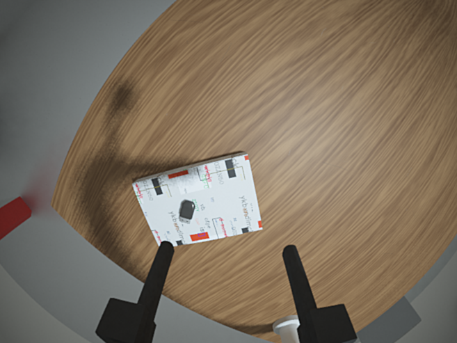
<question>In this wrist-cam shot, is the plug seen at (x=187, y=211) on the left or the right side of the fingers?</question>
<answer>left</answer>
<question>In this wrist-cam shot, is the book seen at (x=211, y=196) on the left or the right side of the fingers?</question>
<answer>left</answer>
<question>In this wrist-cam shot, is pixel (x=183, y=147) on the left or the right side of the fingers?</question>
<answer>left</answer>
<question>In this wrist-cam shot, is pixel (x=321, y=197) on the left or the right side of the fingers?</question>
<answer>right</answer>
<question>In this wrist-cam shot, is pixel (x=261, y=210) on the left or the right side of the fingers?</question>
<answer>right</answer>
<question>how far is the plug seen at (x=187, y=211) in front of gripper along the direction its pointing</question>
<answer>approx. 149 mm</answer>
